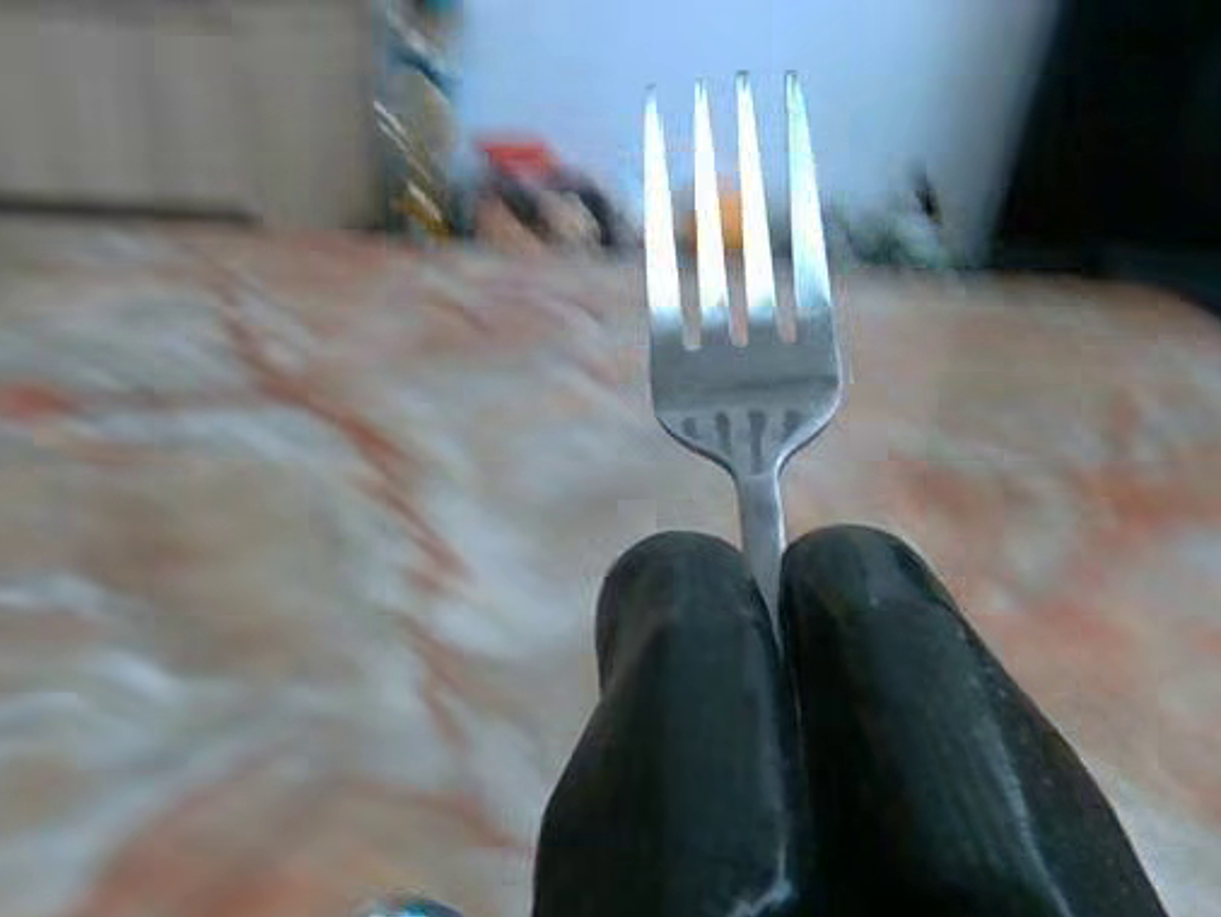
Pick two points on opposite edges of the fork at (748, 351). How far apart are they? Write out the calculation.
True size ~ 2.3 cm
Edge pixels: (651, 359), (836, 345)
Apparent size = sqrt((836 - 651)**2 + (359 - 345)**2) = 186 px
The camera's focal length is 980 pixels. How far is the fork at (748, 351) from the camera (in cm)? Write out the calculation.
Distance = focal length * true size / apparent size = 980 * 2.3 / 186 = 12.1 cm
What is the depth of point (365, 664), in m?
0.307
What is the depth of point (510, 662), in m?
0.313
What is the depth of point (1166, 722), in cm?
31.0
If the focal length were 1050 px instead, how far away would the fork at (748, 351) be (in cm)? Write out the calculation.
Distance = focal length * true size / apparent size = 1050 * 2.3 / 186 = 13.0 cm
